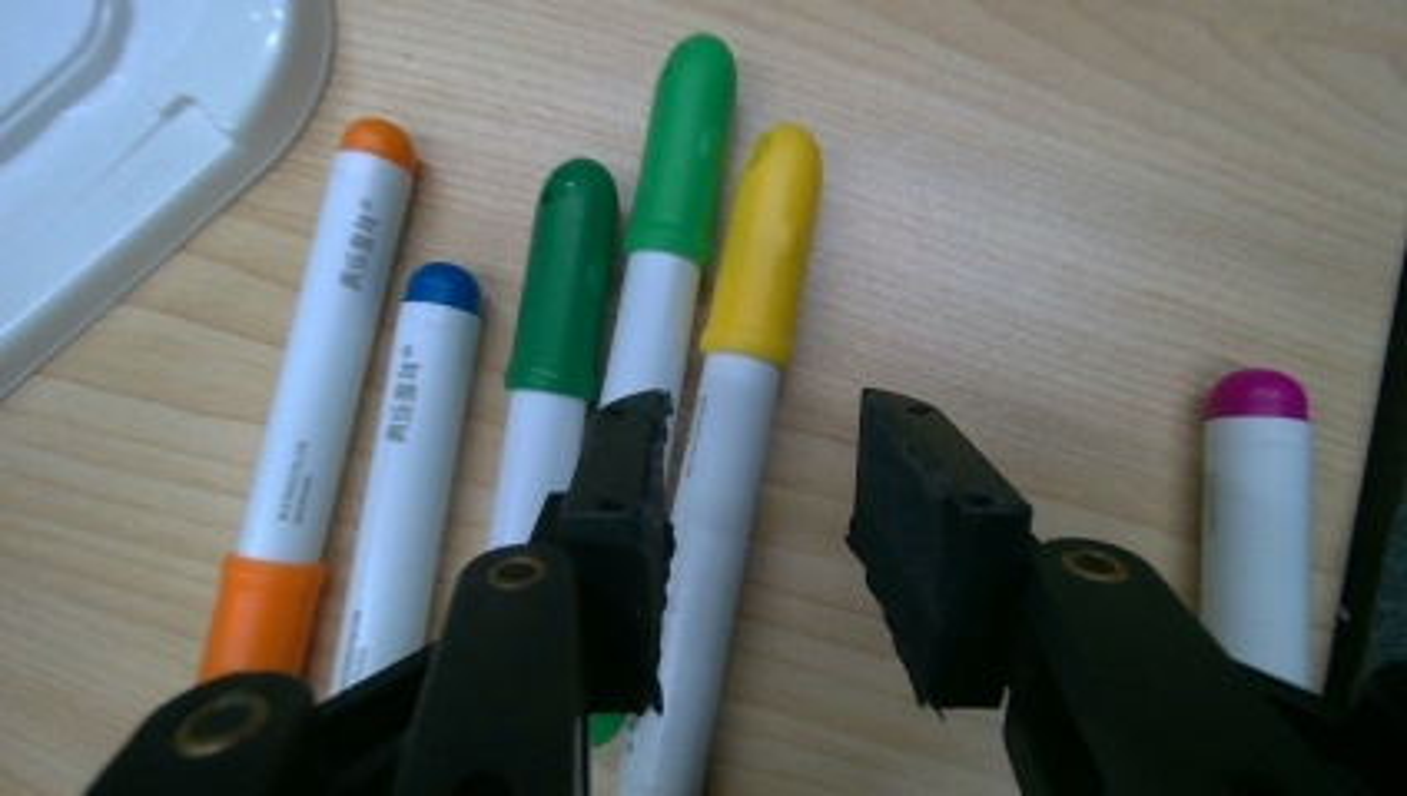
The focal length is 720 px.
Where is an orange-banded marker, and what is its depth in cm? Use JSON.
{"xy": [270, 572], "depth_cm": 13.1}
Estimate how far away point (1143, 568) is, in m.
0.07
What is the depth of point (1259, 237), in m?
0.14
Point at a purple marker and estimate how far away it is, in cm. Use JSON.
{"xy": [1259, 432], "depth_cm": 12.4}
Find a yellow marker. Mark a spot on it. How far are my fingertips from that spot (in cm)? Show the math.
Where the fingertips would meet: pixel (759, 439), depth ≈ 11.2 cm
Yellow marker: pixel (748, 326), depth ≈ 13.2 cm
Forward = object depth − fingertip depth = 13.2 − 11.2 = 2.0 cm
Right of the fingertips ≈ 0.0 cm
Down from the fingertips ≈ -1.9 cm
Distance = √(forward² + right² + down²) = √(2.0² + 0.0² + (-1.9)²) = 2.8 cm
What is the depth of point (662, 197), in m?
0.14
